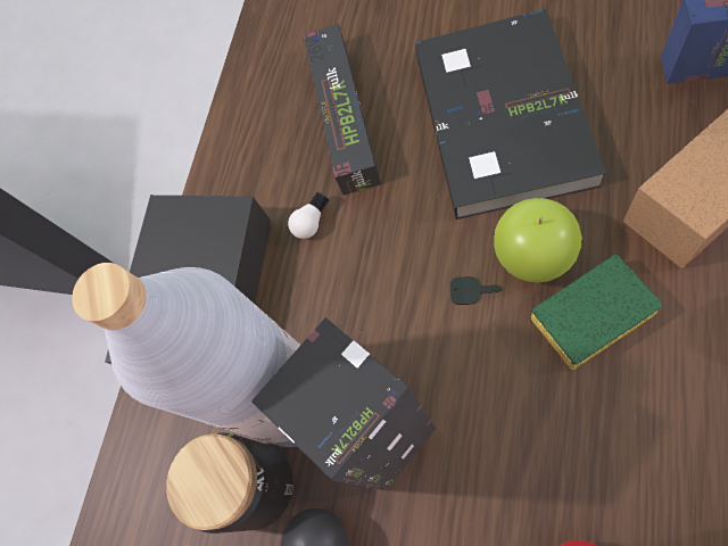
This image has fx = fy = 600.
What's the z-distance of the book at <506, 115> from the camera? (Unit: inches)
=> 24.1
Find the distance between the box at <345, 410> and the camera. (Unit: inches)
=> 14.1
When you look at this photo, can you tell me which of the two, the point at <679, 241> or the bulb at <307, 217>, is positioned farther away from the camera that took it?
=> bulb at <307, 217>
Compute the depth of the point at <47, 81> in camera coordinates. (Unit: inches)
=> 81.8
